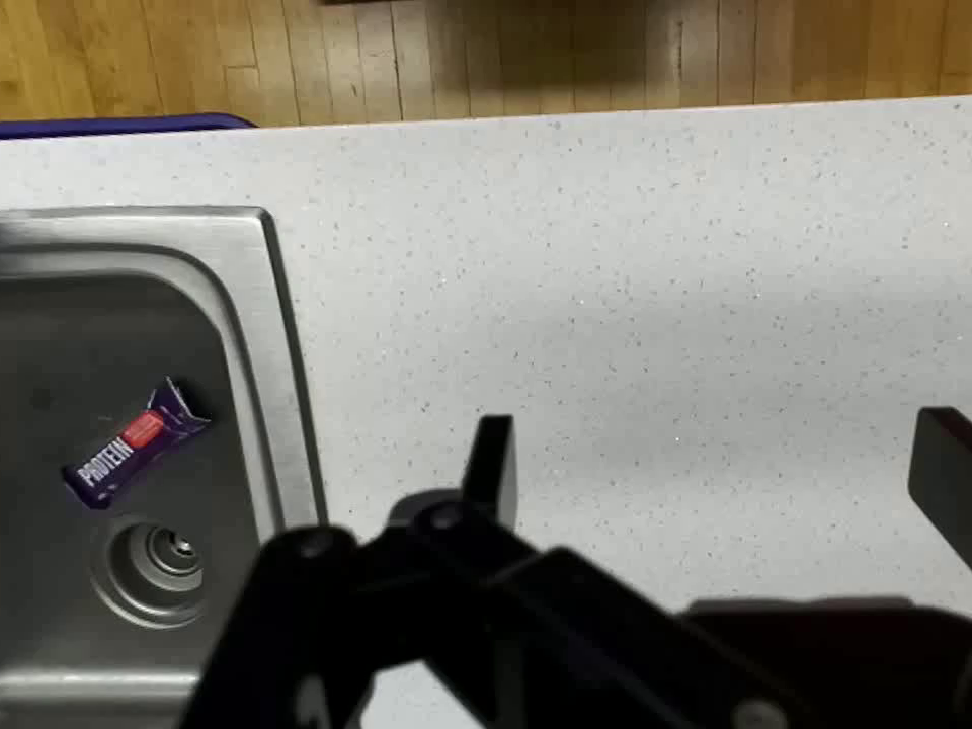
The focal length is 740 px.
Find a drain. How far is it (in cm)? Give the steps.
Position in the image: (147, 570)
Opposite edges: (140, 624), (157, 524)
Apparent size = √((157 − 140)² + (624 − 524)²) = 101 px
Real size ≈ 9.6 cm
Depth = focal length × real size ÷ apparent size = 740 × 9.6 ÷ 101 = 70.3 cm
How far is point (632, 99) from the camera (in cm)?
121.7
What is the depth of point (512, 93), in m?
1.22
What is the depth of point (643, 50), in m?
1.19
